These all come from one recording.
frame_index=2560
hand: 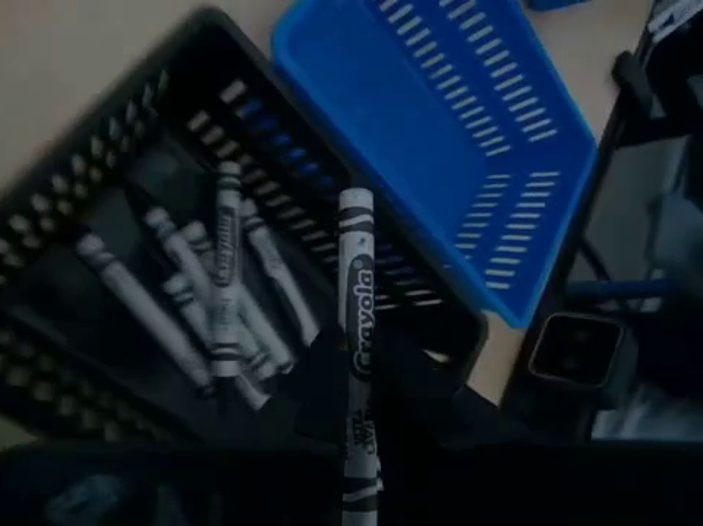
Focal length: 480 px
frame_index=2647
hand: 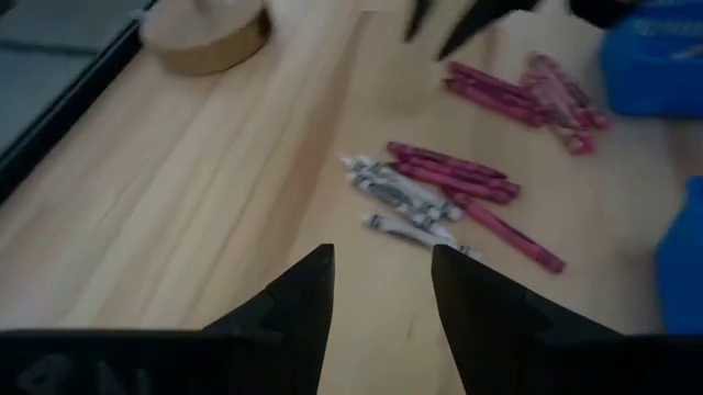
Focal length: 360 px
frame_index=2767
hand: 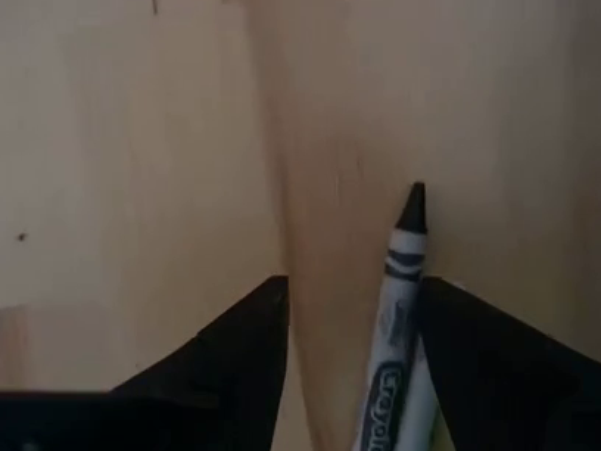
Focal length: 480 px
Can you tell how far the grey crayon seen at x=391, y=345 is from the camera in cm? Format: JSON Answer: {"result_cm": 11.3}
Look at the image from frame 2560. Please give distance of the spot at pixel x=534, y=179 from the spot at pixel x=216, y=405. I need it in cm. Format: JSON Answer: {"result_cm": 19.7}
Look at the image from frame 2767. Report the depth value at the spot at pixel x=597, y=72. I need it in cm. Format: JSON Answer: {"result_cm": 10.8}
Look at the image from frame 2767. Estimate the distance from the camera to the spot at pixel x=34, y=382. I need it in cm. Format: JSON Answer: {"result_cm": 12.6}
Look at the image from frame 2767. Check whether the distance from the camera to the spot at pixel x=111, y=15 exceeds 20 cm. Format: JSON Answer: {"result": false}
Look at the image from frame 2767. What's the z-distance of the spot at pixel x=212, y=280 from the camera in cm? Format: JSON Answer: {"result_cm": 12.0}
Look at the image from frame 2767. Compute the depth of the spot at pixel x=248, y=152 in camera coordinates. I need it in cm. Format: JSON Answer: {"result_cm": 11.6}
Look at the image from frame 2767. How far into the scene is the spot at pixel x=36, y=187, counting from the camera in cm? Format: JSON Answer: {"result_cm": 12.1}
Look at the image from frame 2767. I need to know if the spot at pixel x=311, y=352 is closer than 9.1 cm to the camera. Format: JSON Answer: {"result": false}
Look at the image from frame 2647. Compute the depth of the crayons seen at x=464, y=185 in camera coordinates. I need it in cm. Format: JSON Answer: {"result_cm": 25.0}
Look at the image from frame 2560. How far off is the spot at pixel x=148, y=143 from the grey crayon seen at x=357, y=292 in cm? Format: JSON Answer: {"result_cm": 10.7}
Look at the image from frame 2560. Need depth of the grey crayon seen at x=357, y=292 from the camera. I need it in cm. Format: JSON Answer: {"result_cm": 10.1}
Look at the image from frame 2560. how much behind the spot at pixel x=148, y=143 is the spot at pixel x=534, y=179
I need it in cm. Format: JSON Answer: {"result_cm": 9.8}
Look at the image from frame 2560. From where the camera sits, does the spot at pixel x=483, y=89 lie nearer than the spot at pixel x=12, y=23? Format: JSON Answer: {"result": false}
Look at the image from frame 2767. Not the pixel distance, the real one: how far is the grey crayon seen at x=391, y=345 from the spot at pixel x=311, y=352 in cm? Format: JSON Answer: {"result_cm": 2.0}
